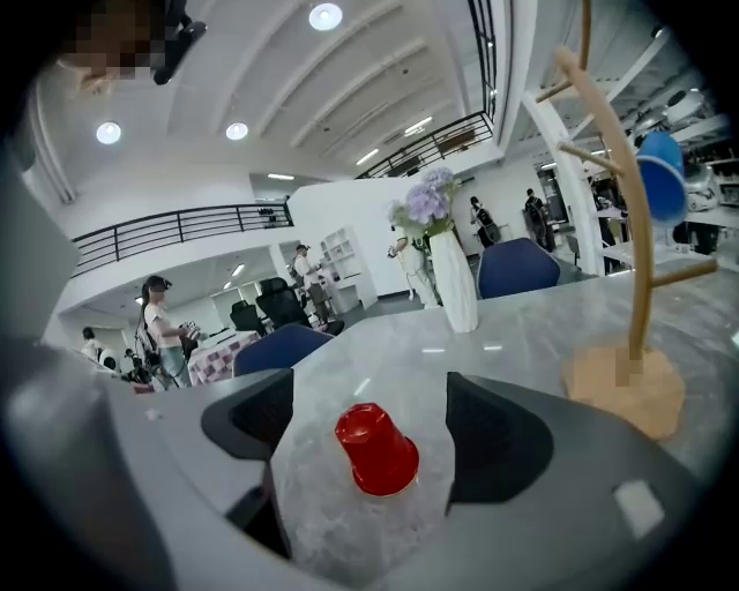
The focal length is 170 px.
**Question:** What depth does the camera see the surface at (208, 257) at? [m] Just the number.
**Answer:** 3.174

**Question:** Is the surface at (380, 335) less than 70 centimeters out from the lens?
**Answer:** yep

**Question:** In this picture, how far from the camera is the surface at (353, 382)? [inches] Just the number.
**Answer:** 12.3

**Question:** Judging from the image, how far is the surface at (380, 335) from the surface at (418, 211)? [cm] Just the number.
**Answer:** 34.3

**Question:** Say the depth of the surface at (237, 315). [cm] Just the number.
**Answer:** 291.3

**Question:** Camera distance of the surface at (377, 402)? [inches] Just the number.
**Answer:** 9.6

